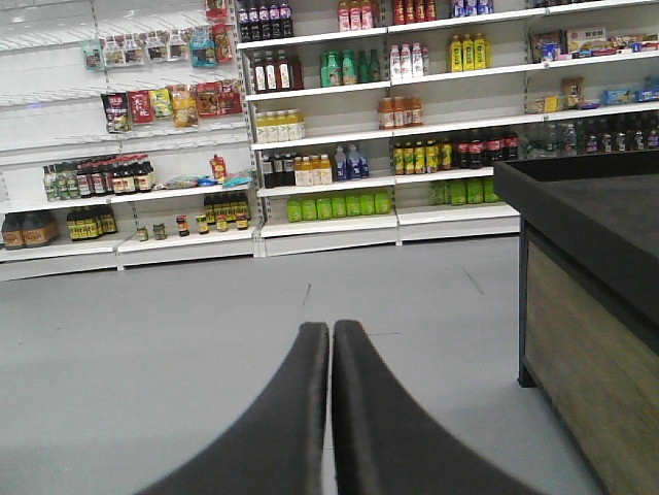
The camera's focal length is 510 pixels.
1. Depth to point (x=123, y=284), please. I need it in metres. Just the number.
3.00
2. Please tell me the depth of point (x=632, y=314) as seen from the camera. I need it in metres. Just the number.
0.92
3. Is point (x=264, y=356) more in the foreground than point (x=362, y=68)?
Yes.
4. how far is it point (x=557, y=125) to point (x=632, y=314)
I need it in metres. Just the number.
2.51
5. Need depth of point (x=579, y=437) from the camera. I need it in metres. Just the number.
1.23
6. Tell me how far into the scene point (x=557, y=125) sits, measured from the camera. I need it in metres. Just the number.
3.13
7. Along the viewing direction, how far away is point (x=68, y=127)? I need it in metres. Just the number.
3.42
